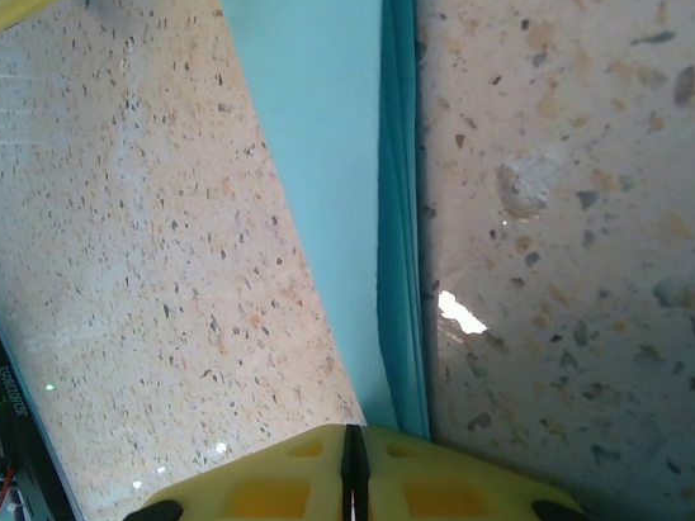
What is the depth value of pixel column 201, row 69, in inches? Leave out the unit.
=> 4.5
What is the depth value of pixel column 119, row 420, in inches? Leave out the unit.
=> 7.8
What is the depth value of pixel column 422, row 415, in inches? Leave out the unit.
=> 3.3
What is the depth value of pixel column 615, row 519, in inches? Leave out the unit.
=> 2.5
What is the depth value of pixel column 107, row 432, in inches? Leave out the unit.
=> 8.4
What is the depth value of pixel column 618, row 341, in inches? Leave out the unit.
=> 2.4
